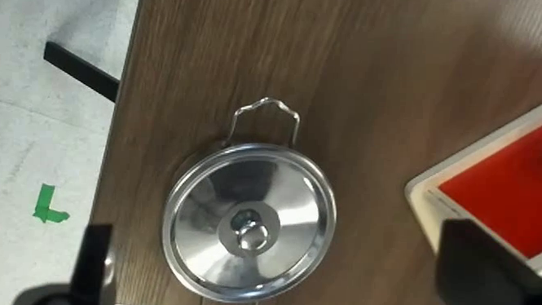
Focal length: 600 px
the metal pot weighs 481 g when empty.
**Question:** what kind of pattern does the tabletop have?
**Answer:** streaky wood grain

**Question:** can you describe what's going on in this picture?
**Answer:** a shiny metal pot with its lid on sits on a brown table, seen from above. a red and white object is partly in view on the right, and dark gripper parts show at the bottom edges. off to the left there's a pale floor with a bit of green tape on it.

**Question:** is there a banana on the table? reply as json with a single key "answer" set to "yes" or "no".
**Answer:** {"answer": "no"}

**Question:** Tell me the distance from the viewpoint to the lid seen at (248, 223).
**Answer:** 32.2 centimeters

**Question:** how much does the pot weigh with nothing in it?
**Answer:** 481 g

